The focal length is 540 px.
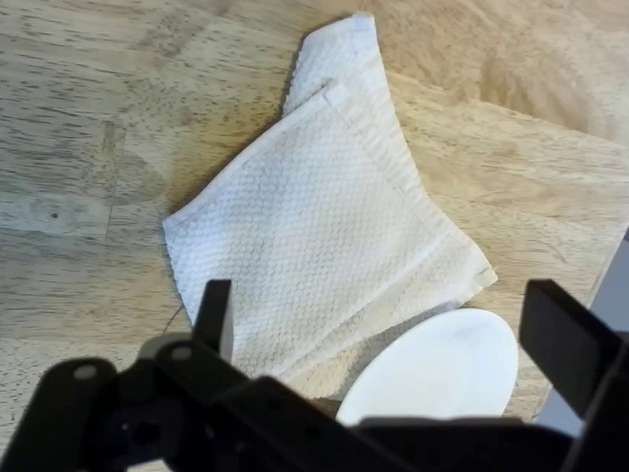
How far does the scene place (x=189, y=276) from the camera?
0.30m

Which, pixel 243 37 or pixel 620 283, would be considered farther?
pixel 620 283

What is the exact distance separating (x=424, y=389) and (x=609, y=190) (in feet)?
0.67

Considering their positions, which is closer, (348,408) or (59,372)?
(59,372)

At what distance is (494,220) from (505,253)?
3.2 cm

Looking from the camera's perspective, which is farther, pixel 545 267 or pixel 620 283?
pixel 620 283

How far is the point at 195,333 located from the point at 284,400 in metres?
0.04

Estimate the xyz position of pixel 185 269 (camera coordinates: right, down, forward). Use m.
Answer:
(-0.073, 0.019, 0.302)

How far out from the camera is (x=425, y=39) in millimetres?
315

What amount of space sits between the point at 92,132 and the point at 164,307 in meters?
0.11

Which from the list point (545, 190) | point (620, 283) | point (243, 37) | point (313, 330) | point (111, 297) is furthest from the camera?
point (620, 283)

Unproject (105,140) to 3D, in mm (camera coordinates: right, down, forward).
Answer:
(-106, -49, 267)

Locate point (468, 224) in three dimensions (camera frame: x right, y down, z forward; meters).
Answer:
(0.105, -0.008, 0.380)

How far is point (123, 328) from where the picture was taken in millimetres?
311

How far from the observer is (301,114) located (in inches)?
11.59

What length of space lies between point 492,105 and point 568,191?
10.3 cm

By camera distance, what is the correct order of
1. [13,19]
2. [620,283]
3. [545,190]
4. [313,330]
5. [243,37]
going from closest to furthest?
[13,19] < [243,37] < [313,330] < [545,190] < [620,283]

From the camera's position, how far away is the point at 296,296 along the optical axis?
34.2 cm

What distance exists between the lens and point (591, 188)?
0.41m

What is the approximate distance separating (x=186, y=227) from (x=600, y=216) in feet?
1.05

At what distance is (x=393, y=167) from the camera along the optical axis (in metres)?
0.33

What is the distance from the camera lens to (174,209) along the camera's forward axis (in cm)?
29.7

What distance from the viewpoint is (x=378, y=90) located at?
12.20 inches
